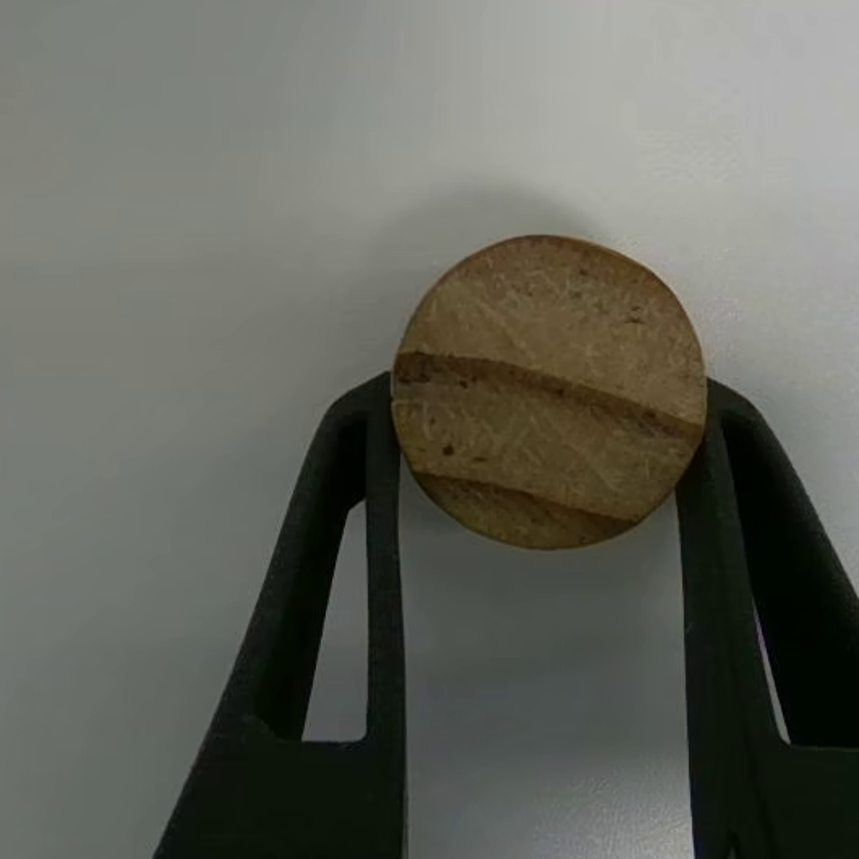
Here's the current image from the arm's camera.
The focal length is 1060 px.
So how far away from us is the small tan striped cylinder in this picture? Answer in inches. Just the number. 4.1
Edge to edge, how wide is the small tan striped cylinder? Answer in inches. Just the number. 1.2
